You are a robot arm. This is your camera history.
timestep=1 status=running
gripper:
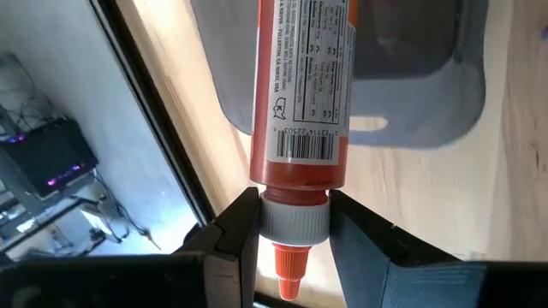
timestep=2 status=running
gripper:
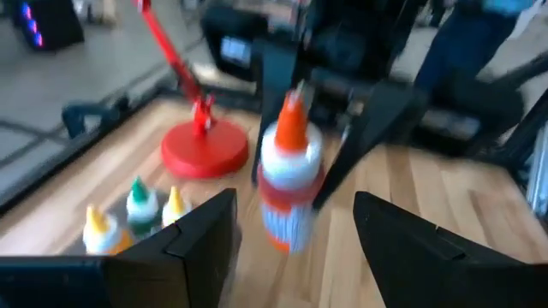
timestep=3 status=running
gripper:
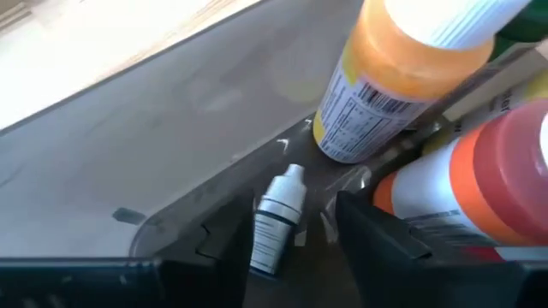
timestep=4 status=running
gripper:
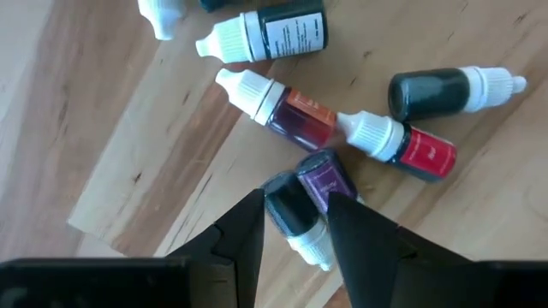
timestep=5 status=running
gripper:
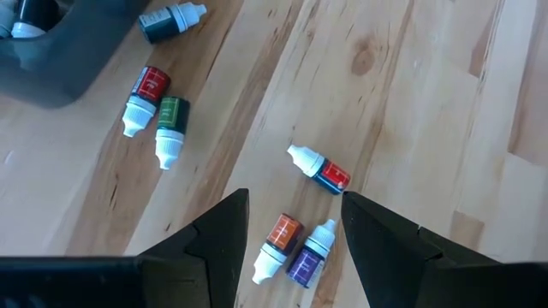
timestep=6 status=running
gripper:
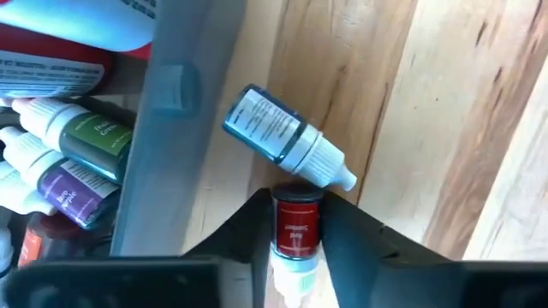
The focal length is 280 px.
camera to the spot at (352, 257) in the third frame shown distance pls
9.2 centimetres
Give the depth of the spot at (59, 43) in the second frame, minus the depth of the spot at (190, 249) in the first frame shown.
288.7 centimetres
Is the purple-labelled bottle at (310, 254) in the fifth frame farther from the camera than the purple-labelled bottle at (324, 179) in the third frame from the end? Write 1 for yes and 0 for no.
1
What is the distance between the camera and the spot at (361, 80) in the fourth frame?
11.7 centimetres
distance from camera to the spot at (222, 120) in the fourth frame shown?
12.2 centimetres
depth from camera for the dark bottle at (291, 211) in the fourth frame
11.5 centimetres
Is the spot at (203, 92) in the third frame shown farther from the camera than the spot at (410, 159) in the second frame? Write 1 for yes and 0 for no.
0
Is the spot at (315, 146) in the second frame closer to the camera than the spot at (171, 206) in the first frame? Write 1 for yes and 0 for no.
1
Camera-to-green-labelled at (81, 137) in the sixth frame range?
9.2 centimetres
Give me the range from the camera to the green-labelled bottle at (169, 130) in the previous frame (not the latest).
18.0 centimetres
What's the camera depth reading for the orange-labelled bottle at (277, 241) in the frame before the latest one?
18.2 centimetres
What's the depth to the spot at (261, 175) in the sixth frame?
9.8 centimetres
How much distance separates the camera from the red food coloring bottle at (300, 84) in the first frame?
8.6 centimetres
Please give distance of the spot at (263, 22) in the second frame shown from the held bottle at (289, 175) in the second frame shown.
10.2 centimetres
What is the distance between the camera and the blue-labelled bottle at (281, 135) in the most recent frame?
7.7 centimetres
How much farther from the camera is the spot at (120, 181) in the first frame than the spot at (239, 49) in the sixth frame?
238.5 centimetres
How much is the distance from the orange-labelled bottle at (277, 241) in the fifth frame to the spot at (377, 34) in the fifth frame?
19.4 centimetres
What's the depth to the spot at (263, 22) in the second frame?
16.7 centimetres
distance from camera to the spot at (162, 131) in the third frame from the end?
12.3 centimetres
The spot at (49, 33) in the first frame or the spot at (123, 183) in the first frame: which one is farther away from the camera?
the spot at (123, 183) in the first frame
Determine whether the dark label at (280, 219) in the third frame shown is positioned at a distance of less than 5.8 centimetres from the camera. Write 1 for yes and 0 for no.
0
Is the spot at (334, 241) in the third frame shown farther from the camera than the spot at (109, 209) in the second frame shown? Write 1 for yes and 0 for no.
0
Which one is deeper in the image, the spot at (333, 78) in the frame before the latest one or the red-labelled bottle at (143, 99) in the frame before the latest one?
the spot at (333, 78) in the frame before the latest one
